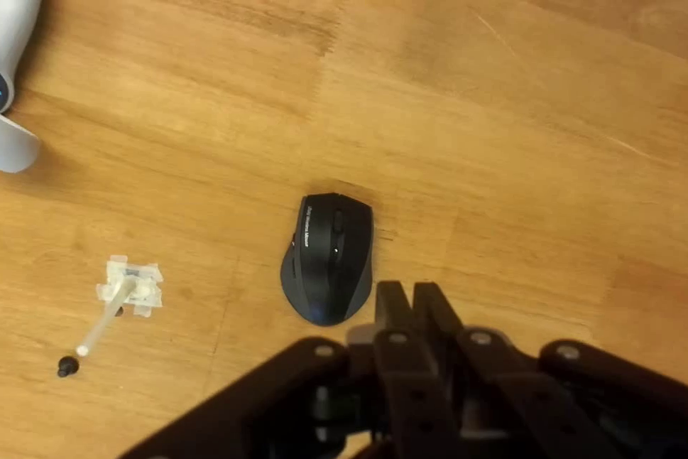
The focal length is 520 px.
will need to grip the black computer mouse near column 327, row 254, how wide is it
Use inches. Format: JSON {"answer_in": 2.6}
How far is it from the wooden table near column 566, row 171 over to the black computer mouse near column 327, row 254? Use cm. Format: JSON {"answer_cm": 20.2}
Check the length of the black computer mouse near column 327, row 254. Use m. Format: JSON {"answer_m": 0.101}
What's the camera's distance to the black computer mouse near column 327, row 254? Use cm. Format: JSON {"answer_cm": 37.7}
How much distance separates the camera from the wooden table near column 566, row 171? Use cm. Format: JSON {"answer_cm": 40.9}
